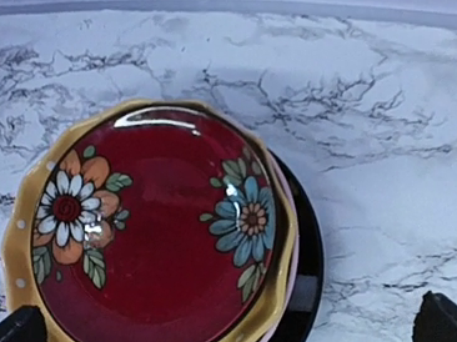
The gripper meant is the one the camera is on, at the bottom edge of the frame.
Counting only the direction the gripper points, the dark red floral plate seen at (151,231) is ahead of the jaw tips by 5.1 inches.
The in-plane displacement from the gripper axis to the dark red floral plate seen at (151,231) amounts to 1.8 inches left and 3.3 inches down.
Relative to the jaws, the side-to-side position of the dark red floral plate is 1.8 inches left.
